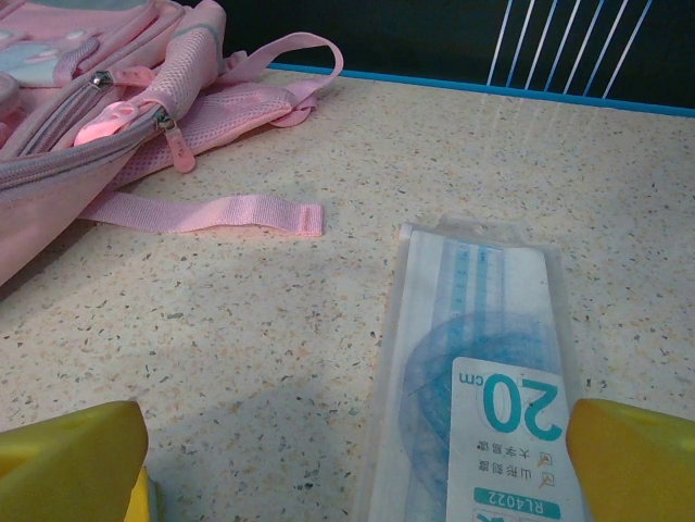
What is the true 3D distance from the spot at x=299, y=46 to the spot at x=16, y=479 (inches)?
My estimate is 14.0 in.

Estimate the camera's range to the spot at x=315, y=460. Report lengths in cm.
Approximately 16.4 cm.

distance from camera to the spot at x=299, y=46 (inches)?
Maybe 13.7 in.

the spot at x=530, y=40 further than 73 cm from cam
No

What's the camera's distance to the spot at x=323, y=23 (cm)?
It's about 40.7 cm away.

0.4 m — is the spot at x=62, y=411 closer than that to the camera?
Yes

